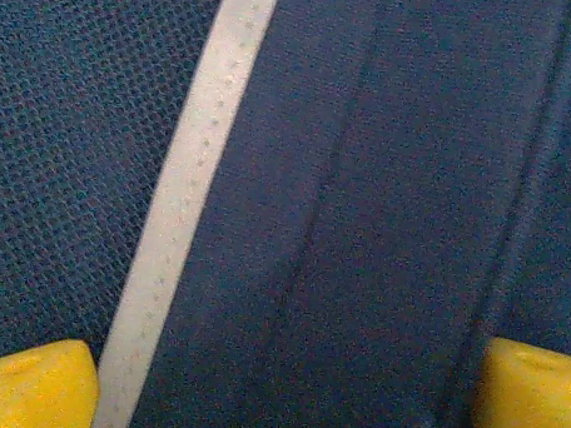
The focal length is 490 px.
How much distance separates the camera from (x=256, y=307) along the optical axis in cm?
9.4

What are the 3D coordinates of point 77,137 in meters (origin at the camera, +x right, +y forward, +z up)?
(-0.046, 0.106, 0.017)

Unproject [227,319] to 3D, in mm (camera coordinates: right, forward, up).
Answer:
(-11, 95, -20)

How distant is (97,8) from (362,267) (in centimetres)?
8.3

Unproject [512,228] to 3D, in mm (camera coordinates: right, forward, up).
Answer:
(39, 86, -2)

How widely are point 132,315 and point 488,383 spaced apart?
6.7 centimetres

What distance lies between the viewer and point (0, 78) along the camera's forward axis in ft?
0.346

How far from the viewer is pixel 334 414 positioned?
9.1 cm

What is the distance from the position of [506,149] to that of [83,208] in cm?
8.5

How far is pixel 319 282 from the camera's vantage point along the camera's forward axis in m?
0.092

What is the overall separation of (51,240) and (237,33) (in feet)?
0.190

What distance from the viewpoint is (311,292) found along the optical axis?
3.64 inches

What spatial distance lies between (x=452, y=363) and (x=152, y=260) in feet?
0.193

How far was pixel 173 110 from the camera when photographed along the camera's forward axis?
10.7 cm

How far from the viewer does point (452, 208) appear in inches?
3.48

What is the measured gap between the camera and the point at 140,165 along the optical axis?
10.6 centimetres

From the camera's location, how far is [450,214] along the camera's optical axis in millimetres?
88

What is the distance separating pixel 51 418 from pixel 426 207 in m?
0.072
